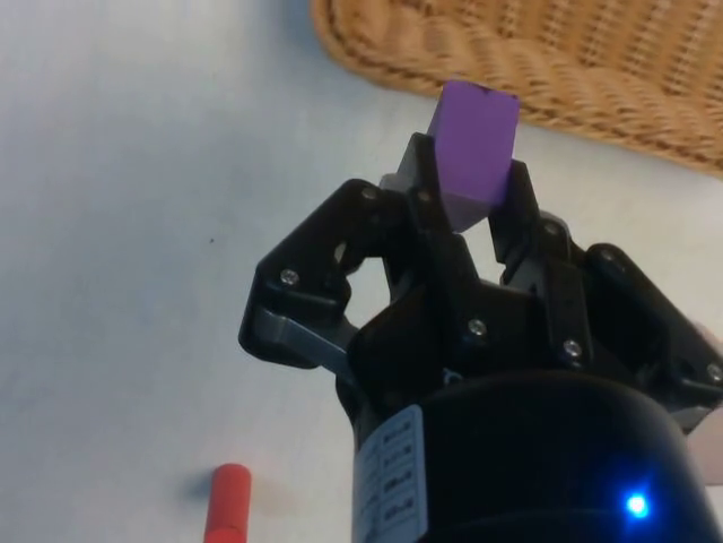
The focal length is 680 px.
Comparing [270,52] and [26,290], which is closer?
[270,52]

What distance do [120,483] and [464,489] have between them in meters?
0.470

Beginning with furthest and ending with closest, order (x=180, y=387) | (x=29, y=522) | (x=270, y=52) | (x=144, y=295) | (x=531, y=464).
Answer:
(x=29, y=522), (x=180, y=387), (x=144, y=295), (x=270, y=52), (x=531, y=464)

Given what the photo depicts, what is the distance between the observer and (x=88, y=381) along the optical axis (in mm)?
468

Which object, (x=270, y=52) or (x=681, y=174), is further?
(x=681, y=174)

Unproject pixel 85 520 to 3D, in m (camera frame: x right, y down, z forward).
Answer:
(-0.213, 0.181, 0.530)

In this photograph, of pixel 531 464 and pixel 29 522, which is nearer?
pixel 531 464

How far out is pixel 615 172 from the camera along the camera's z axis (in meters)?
0.418

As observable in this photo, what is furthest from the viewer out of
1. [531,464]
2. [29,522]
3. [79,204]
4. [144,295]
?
[29,522]

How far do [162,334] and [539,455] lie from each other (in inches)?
15.07

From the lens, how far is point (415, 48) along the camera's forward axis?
0.325 meters

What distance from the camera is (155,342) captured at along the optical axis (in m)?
0.456

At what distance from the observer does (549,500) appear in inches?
3.94

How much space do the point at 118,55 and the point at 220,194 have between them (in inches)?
3.59

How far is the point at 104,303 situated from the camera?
440 mm

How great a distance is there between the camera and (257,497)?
1.743 ft

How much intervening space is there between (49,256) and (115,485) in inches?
7.56

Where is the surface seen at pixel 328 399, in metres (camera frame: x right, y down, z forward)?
(-0.025, 0.083, 0.490)

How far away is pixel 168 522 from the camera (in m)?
0.537

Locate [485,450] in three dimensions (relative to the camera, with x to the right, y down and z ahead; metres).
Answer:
(0.019, 0.026, 0.108)

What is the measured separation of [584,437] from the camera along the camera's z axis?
109mm

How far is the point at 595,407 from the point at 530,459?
1.7 centimetres

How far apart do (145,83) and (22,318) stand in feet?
0.578
